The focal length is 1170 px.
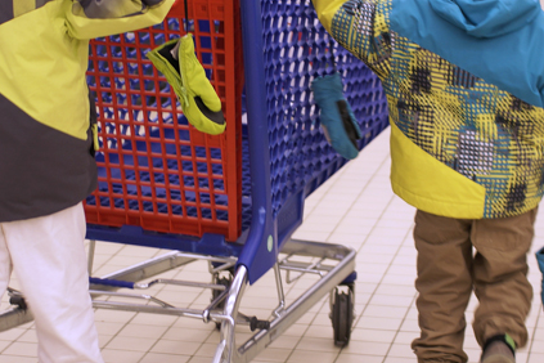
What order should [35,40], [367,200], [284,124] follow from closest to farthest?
[35,40], [284,124], [367,200]

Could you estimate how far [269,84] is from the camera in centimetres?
272

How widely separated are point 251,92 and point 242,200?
321mm

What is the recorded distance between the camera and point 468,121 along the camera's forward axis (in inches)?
108

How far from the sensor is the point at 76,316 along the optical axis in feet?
8.47

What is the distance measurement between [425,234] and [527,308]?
0.31 meters

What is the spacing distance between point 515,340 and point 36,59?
132 centimetres

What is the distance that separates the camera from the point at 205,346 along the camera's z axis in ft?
11.5

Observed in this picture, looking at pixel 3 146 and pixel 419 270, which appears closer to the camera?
pixel 3 146

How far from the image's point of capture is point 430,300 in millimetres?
2936

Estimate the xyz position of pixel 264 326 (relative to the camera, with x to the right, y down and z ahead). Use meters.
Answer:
(-0.02, 0.36, 2.95)

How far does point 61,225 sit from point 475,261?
106cm

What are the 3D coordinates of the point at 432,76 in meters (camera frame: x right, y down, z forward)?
(0.37, -0.24, 2.75)

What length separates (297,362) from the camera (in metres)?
3.39

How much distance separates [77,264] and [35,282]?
4.4 inches

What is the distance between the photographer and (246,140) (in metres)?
3.09

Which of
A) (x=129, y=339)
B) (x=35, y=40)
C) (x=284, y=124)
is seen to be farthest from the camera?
(x=129, y=339)

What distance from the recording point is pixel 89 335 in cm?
261

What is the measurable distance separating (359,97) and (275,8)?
58 cm

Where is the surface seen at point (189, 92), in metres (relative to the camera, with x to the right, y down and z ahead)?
(-0.18, -0.19, 2.49)

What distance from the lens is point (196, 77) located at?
2.49 m

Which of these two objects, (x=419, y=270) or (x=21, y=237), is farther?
(x=419, y=270)
